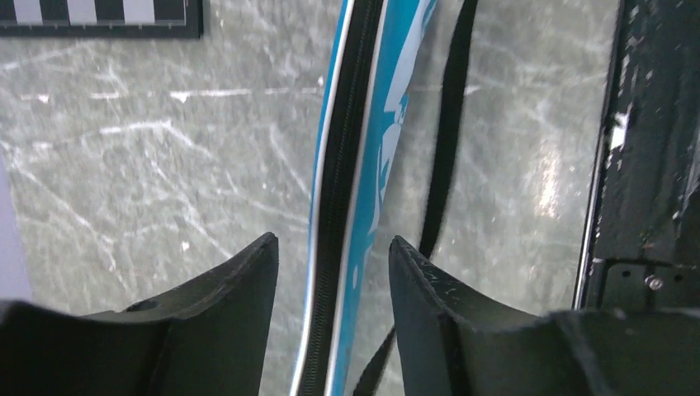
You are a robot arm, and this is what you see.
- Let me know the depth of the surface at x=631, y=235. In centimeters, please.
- Approximately 32 centimeters.
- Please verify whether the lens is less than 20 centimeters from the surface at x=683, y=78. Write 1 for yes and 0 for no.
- 0
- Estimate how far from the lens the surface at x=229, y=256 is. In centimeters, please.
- I'd say 43 centimeters.
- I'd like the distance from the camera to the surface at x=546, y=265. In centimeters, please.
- Depth: 35 centimeters.
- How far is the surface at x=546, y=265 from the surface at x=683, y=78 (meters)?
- It comes to 0.19 meters.
